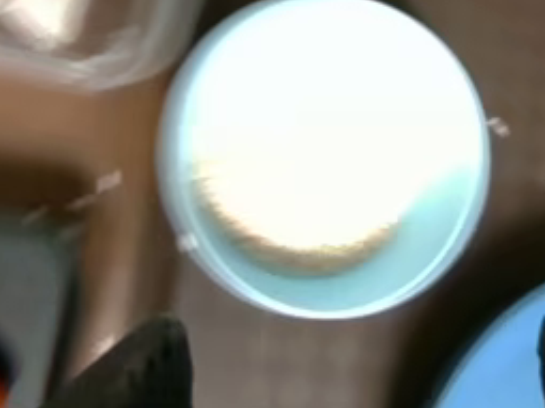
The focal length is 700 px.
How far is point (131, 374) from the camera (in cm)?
7.4
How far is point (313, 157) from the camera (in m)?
0.286
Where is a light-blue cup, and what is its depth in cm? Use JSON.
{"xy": [317, 16], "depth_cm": 26.4}
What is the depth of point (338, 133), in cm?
28.7
